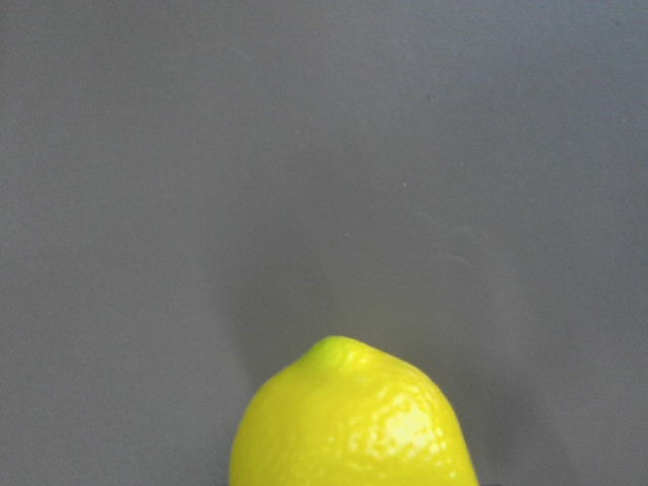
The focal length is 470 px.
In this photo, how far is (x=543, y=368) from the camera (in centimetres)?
16.2

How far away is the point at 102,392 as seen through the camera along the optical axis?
0.524 ft

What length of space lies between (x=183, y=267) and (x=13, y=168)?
66mm

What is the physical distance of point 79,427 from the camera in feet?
0.524

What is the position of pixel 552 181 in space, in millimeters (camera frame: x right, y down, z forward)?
(77, -22, 160)

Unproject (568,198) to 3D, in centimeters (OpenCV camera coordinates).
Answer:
(8.3, -1.6, 16.0)

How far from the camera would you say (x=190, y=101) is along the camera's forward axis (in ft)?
0.519

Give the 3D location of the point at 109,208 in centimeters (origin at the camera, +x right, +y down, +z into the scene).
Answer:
(-7.2, -1.3, 15.9)

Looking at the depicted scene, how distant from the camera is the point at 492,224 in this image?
0.160m

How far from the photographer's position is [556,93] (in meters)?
0.159

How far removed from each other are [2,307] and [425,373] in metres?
0.146

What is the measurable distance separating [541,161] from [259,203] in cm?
9.6

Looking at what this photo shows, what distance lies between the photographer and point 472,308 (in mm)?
161

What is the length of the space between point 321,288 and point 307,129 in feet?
0.177

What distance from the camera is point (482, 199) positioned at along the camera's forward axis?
6.29 inches

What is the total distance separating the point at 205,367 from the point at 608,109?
162 millimetres

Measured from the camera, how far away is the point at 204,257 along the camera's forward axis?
0.159 meters

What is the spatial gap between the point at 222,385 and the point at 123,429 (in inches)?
1.46
